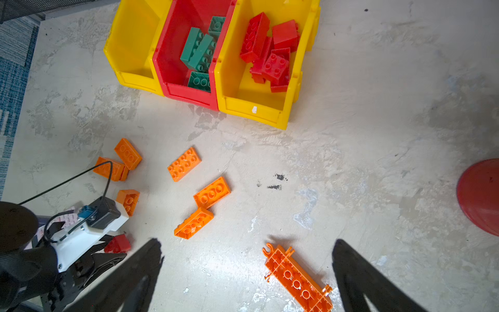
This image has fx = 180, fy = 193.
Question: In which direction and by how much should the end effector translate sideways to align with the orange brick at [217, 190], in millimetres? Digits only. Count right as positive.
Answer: -48

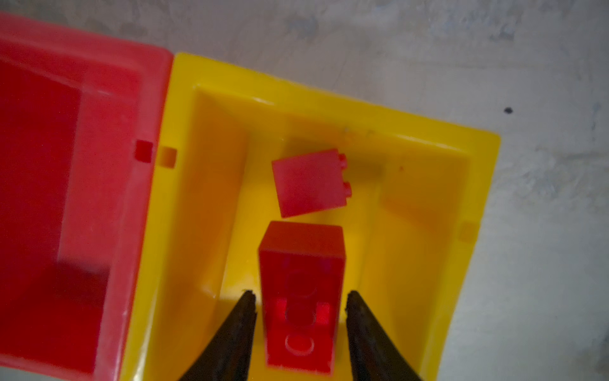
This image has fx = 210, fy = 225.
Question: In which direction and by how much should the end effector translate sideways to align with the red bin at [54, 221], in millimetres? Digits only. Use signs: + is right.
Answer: -167

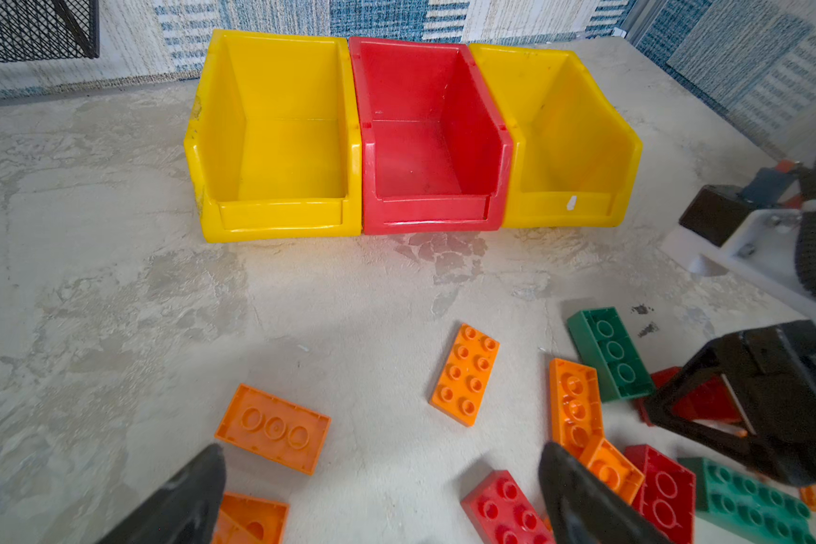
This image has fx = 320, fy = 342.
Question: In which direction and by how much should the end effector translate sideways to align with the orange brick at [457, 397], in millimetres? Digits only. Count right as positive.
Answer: 56

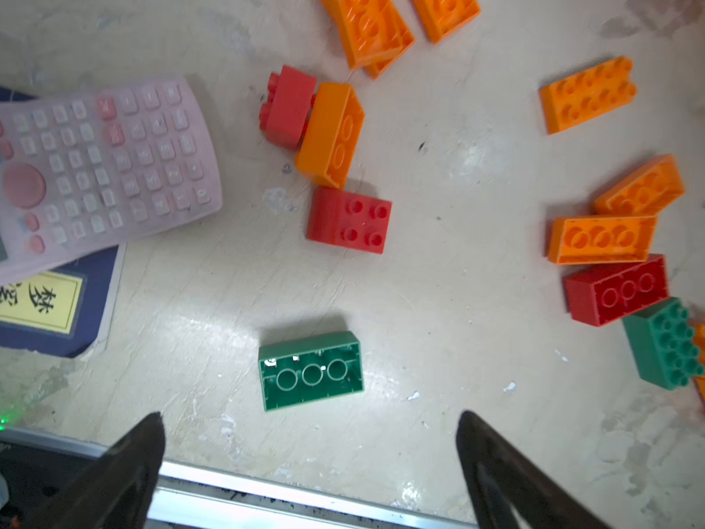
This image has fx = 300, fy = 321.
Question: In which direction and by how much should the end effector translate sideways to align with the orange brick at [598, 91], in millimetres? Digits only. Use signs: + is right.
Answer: 208

